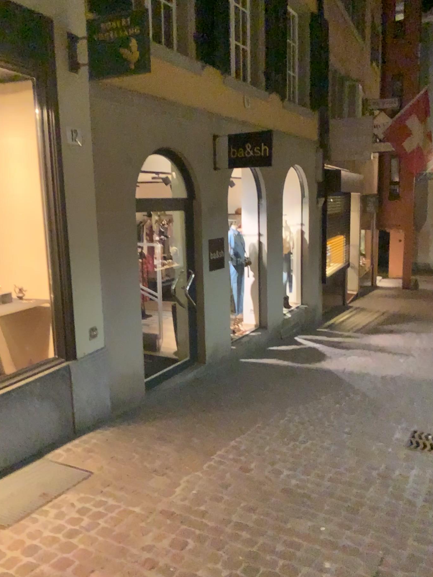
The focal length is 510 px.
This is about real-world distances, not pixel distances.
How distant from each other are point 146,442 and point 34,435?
87cm

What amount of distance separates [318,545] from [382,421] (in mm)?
2154

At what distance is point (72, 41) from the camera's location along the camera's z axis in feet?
13.2

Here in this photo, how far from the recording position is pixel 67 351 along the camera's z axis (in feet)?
14.1

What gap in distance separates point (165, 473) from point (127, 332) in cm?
165

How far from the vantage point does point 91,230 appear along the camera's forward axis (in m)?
4.39

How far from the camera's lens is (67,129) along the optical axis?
4086 millimetres

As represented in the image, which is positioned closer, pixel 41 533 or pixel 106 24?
pixel 41 533

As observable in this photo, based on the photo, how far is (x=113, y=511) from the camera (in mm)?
3079

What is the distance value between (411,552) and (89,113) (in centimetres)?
393

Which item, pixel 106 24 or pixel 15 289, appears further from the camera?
pixel 15 289

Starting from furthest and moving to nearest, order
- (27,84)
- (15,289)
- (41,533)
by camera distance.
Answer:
1. (15,289)
2. (27,84)
3. (41,533)

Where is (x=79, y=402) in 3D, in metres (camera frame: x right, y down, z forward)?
(-1.17, 0.97, 4.36)

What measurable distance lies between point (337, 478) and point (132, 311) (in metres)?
2.40

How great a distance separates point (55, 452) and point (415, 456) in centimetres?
281

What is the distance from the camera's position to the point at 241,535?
286 cm

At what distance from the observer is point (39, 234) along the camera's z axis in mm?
4158

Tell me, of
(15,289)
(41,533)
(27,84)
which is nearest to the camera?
(41,533)

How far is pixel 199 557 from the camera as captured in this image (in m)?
2.66

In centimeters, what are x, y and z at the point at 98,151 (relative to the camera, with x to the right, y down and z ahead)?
(-105, -122, 449)

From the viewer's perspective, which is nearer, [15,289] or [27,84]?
[27,84]

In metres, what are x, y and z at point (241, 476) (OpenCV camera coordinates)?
(0.18, 1.32, 3.59)

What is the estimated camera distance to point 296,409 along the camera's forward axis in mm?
4949
